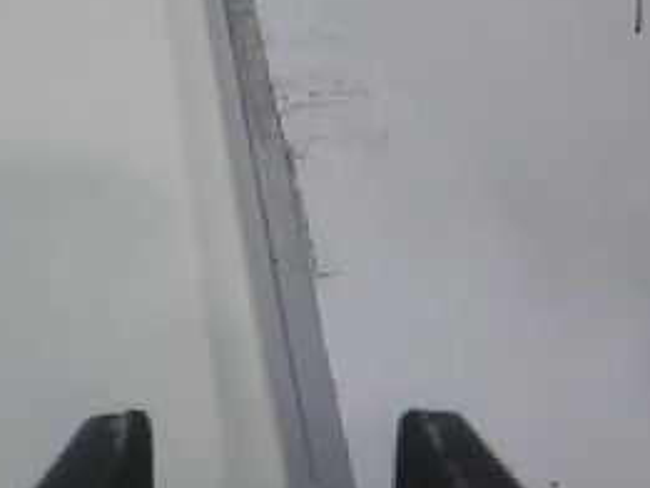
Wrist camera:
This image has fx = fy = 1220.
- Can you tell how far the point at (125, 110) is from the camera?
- 41.7 cm
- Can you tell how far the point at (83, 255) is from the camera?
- 38.2 cm
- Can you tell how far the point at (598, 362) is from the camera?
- 35.4 cm
